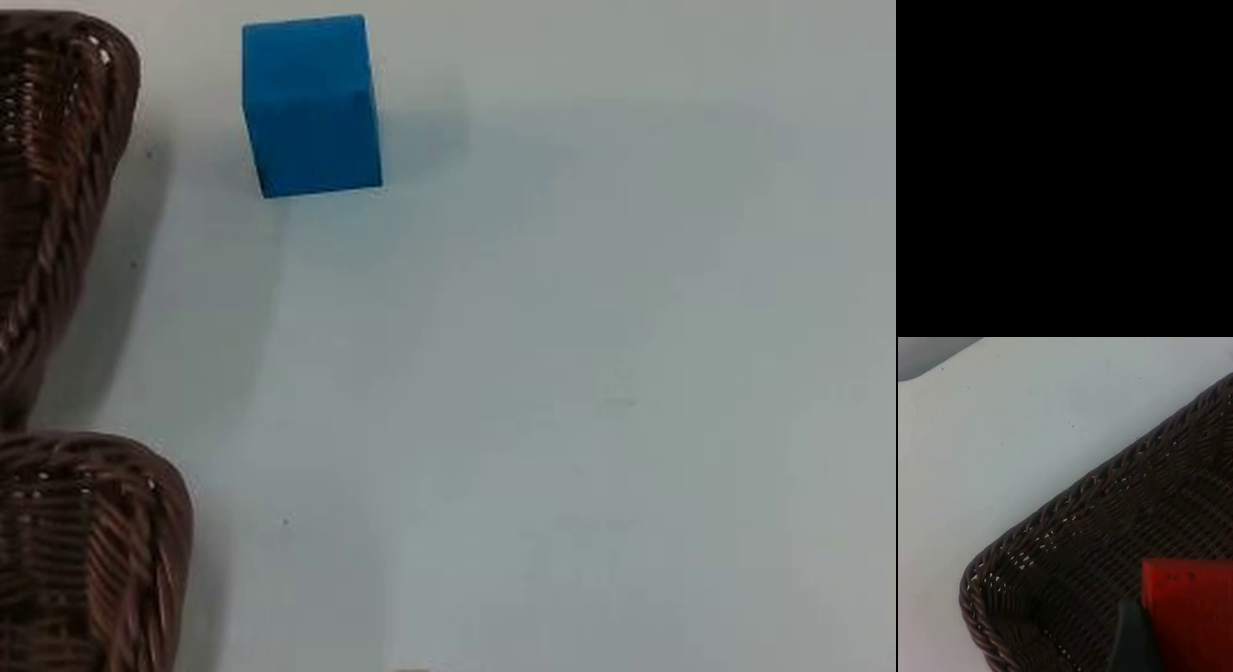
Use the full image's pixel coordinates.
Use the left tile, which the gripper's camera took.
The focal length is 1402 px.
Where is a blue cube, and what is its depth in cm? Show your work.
Location: (312, 107)
Endpoints: (300, 20), (318, 193)
Size in pixels = √((318 - 300)² + (193 - 20)²) = 174 px
Real size ≈ 6.8 cm
Distance from the camera = focal length · real size / size in pixels = 1402 · 6.8 / 174 = 54.8 cm
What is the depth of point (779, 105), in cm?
59.9
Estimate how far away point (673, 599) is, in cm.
44.3
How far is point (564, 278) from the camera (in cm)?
53.7
